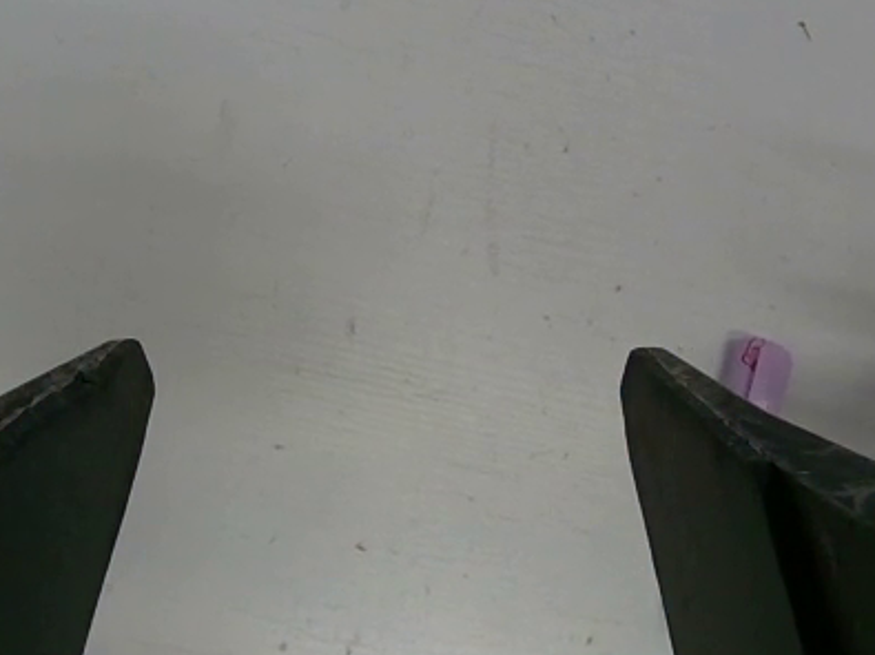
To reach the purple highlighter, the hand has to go right.
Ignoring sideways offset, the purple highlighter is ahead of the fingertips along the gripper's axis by 11.7 cm.
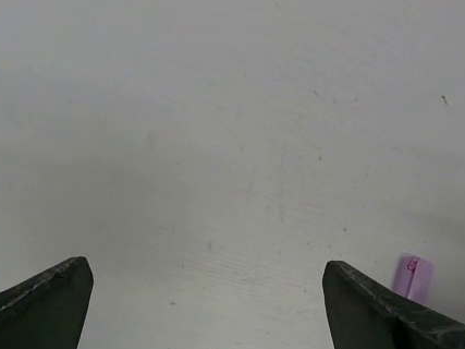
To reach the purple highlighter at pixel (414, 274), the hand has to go right.
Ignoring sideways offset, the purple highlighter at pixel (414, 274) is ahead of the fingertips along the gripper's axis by 10.9 cm.
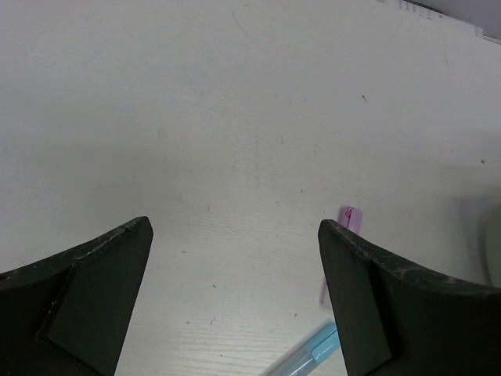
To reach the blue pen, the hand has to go right.
